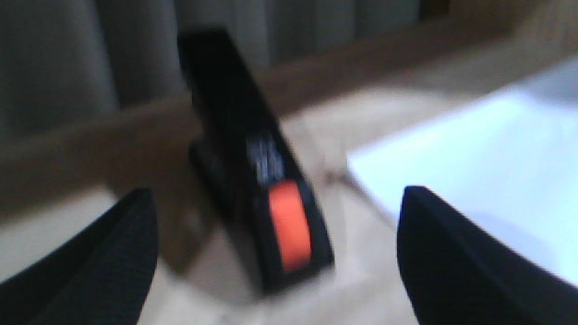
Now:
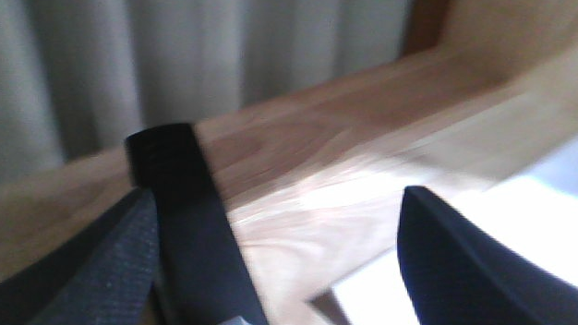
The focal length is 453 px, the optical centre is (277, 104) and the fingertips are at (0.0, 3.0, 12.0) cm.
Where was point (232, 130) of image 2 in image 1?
[264, 80]
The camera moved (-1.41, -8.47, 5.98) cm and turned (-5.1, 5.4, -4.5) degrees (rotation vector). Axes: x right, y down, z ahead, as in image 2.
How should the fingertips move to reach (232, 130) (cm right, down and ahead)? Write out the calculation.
Same point in image 1: (264, 80)
Lens distortion: small
Corrected for the turn = (264, 80) rotated by (5.1, -5.4, 4.5) degrees = (224, 36)
Disparity in y = 36 - 130 = -94 px
Pixels from centre = 36 - 104 = -68 px
Depth = (focal length · move down - pixels from centre · move ahead) / disparity = (453 · (-8.47) - (-68) · 5.98) / (-94) = (-3836.91 - (-406.64)) / (-94) = -3430.27 / (-94) = 36.5 cm
Right of the camera = (x - centre x) · depth / focal length = (232 - 277) · 36.5 / 453 = -3.6 cm
Down from the camera = (y - centre y) · depth / focal length = (130 - 104) · 36.5 / 453 = 2.1 cm
From the fingertips = (right, down, depth) - fingertips = (-3.6, 2.1, 36.5) - (0.0, 3.0, 12.0) = (-3.6, -0.9, 24.5) cm
Would closing now pinch that exact spot? no
